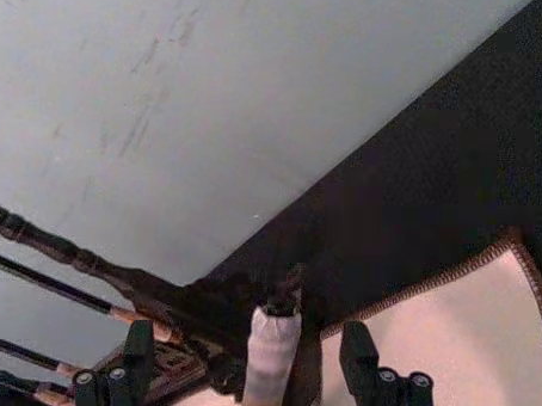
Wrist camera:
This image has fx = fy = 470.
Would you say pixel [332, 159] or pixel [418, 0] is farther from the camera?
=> Probably pixel [332, 159].
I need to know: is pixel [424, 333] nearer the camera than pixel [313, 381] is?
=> Yes.
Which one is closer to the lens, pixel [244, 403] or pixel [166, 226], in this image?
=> Pixel [244, 403] sits closer.
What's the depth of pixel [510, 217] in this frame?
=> About 0.237 meters from the camera.
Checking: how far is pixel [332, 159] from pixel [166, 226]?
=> 0.201 meters
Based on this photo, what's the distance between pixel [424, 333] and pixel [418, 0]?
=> My estimate is 0.205 meters.
